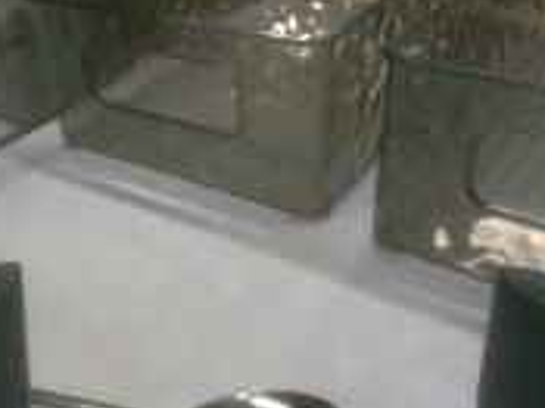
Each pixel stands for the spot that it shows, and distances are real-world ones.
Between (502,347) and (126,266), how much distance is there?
0.614 feet

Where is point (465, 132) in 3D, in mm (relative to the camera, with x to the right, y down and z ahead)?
(60, -22, 224)

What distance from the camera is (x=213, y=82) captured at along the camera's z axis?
0.28 m

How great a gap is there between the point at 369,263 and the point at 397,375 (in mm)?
57

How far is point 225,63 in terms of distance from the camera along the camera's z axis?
0.855ft

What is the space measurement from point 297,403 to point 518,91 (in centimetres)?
11.0

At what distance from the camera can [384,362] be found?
0.22 m

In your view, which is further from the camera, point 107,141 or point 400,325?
point 107,141

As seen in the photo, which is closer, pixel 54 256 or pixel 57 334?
pixel 57 334

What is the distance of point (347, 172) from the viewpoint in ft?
0.96

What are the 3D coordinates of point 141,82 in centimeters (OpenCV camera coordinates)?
(-5.7, -5.2, 29.2)

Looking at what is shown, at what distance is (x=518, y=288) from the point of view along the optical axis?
0.308 ft

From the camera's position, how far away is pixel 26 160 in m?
0.33

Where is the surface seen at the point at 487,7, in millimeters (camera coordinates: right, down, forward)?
(89, -82, 306)

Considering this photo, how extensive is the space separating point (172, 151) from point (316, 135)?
73mm

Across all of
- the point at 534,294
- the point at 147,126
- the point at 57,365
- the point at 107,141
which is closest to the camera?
the point at 534,294

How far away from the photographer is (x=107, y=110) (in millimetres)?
312

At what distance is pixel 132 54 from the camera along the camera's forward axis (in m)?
0.28

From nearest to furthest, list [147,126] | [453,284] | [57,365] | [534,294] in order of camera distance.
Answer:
[534,294]
[57,365]
[453,284]
[147,126]

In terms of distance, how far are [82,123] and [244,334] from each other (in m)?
0.15

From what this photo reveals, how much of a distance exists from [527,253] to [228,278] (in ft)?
0.34

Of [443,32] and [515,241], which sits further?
[443,32]

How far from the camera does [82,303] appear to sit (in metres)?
0.24
